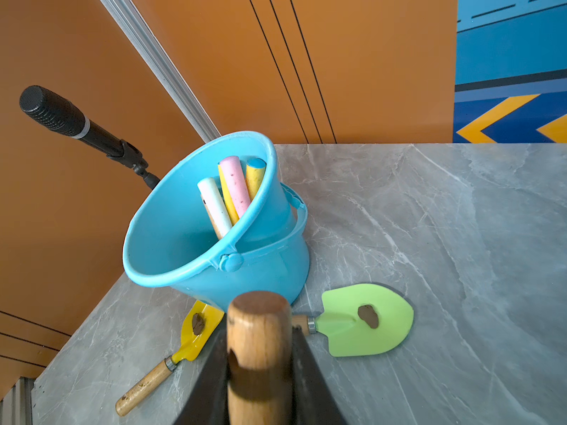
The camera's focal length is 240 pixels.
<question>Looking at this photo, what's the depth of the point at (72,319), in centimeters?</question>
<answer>~55.3cm</answer>
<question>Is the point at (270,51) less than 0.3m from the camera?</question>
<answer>No</answer>
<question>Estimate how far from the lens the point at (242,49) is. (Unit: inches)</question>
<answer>~18.3in</answer>
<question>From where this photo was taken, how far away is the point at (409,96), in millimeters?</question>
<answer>~386mm</answer>
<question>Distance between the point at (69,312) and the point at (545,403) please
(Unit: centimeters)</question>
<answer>~80.9cm</answer>
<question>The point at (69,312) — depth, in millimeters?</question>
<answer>~545mm</answer>
